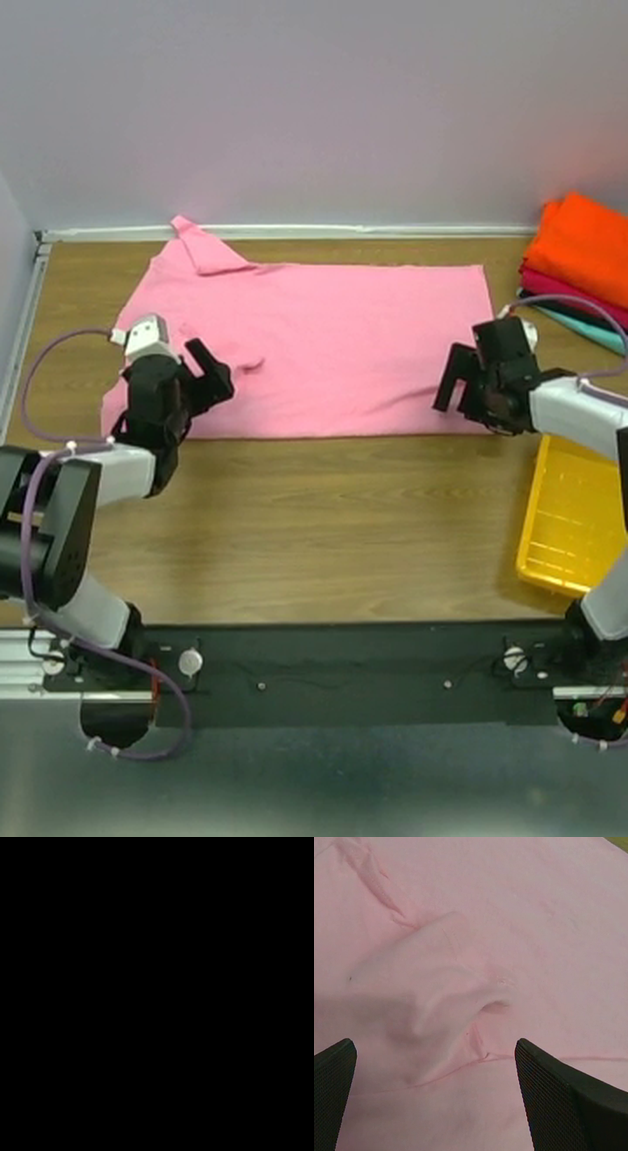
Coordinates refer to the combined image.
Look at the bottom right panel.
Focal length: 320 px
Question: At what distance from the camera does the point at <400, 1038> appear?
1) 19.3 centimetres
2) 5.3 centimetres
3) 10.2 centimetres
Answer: 1) 19.3 centimetres

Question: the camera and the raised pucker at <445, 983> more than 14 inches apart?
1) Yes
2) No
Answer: 2) No

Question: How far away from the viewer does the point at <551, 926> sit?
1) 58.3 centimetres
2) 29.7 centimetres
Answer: 2) 29.7 centimetres

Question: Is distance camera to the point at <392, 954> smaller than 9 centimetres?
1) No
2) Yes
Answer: 1) No

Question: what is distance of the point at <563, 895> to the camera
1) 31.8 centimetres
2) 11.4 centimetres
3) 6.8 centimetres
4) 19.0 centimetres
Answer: 1) 31.8 centimetres

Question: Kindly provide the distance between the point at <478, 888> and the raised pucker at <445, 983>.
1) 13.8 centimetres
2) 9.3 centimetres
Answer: 2) 9.3 centimetres

